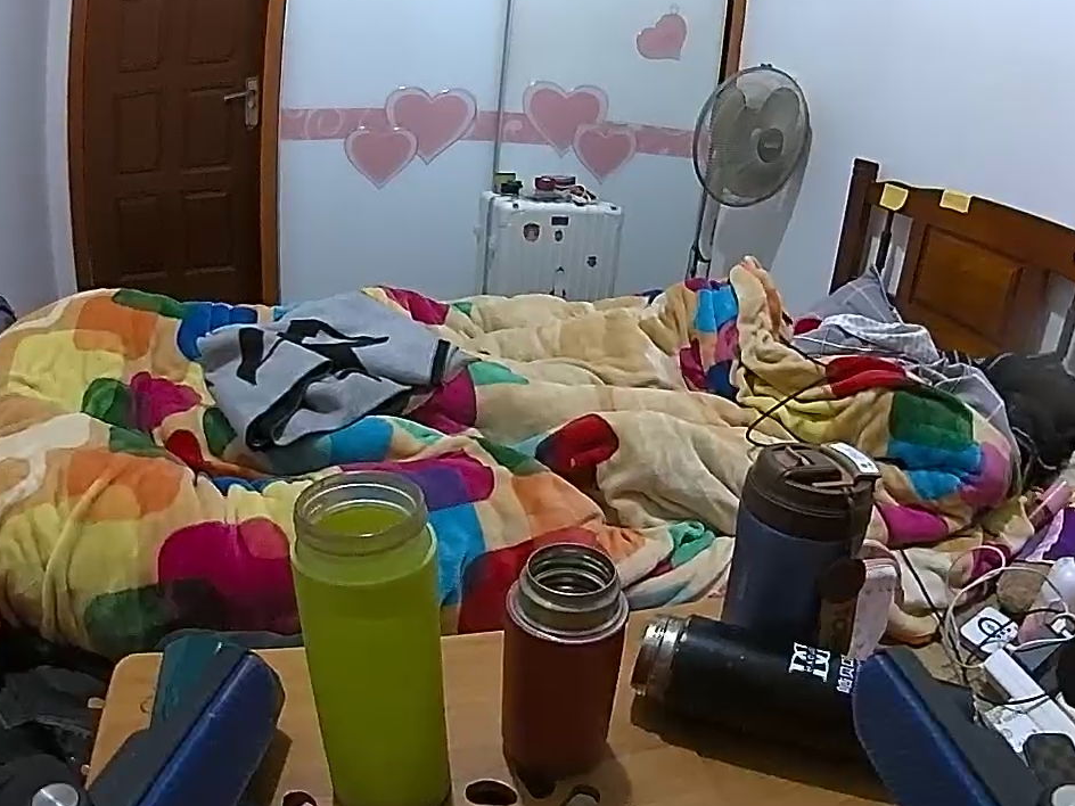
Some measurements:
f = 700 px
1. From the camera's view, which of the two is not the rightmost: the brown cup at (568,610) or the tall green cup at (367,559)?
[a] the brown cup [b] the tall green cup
[b]
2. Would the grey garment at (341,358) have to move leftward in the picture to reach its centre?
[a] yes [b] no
[b]
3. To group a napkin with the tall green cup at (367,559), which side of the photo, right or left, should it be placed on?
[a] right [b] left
[b]
